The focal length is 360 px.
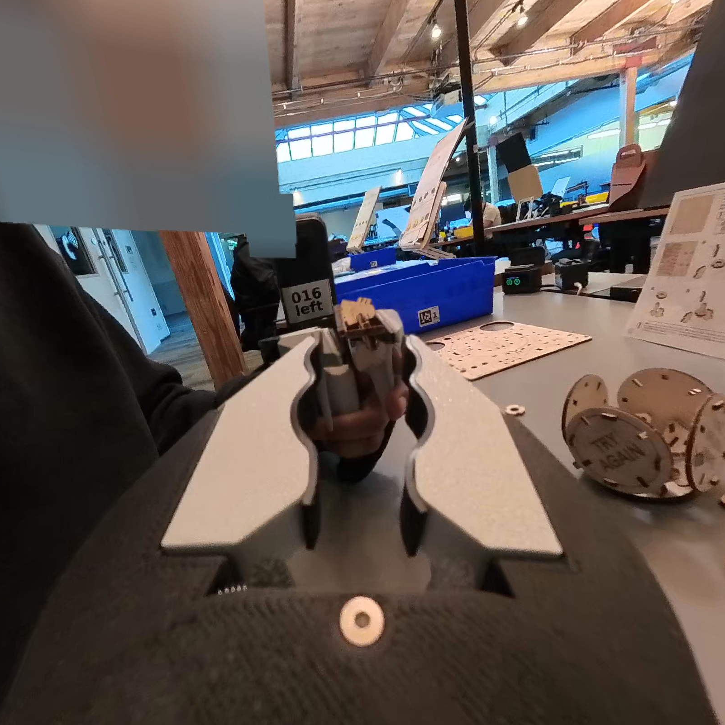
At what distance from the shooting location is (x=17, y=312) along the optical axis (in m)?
0.232

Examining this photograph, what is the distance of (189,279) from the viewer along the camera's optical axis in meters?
1.895

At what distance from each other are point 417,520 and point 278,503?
28 mm

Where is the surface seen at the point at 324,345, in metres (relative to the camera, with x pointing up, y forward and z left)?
(0.007, 0.158, 0.016)

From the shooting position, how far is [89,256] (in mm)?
4237

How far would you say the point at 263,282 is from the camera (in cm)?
217.7

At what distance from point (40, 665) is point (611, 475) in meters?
0.248

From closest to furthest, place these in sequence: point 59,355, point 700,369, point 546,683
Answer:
point 546,683
point 59,355
point 700,369

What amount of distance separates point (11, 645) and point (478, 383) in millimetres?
397

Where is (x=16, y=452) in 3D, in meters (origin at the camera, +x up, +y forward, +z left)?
(-0.049, 0.197, 0.186)

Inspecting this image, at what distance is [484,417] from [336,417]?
0.161 metres

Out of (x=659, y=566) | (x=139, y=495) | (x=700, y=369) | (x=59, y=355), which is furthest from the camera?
(x=700, y=369)

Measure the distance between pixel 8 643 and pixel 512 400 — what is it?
377 mm

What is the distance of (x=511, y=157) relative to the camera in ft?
8.922

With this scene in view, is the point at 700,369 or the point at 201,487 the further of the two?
the point at 700,369

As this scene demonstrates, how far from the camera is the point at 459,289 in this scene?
647 millimetres

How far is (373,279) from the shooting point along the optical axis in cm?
80.5

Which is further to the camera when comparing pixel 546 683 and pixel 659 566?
pixel 659 566

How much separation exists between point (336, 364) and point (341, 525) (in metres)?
0.138

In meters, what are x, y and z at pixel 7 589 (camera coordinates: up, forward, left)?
(-0.108, 0.172, 0.168)

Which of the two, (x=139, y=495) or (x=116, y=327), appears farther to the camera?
(x=116, y=327)

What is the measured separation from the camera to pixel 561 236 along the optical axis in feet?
8.039

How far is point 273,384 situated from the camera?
0.103m
